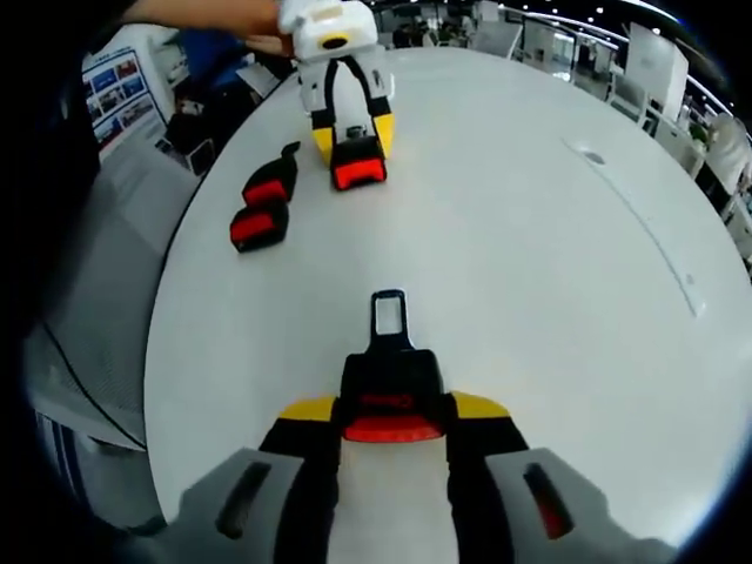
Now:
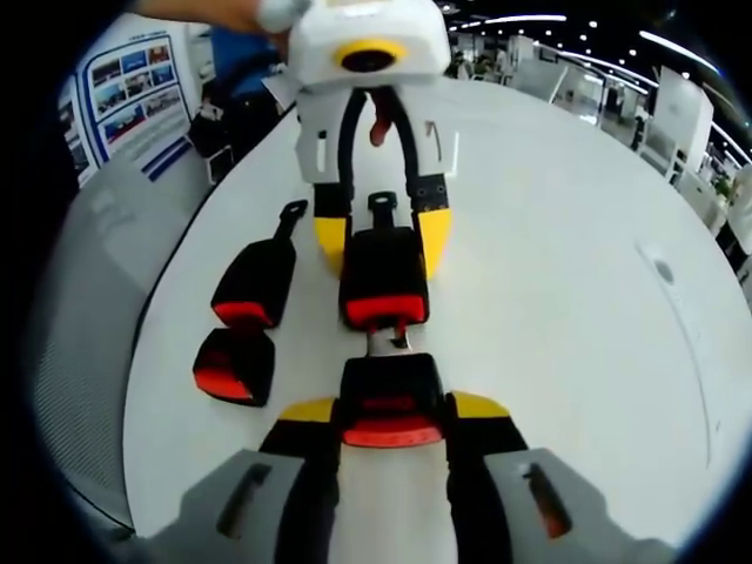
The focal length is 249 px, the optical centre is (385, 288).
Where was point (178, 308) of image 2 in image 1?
[204, 226]
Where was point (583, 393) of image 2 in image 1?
[514, 207]
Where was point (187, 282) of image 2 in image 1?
[210, 210]
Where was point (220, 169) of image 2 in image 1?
[200, 163]
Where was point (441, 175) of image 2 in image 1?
[384, 97]
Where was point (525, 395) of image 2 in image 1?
[464, 206]
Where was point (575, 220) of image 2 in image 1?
[504, 126]
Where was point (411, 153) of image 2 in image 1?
[366, 88]
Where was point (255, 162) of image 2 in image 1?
[248, 133]
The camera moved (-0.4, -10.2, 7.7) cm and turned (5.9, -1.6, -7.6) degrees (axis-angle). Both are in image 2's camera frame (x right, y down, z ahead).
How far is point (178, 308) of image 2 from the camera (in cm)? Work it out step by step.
Same point in image 1: (204, 226)
Lens distortion: too large to triangulate
Estimated depth ≈ 18.4 cm
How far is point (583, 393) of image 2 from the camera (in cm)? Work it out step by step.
Same point in image 1: (514, 207)
Lens distortion: too large to triangulate
Estimated depth ≈ 11.0 cm
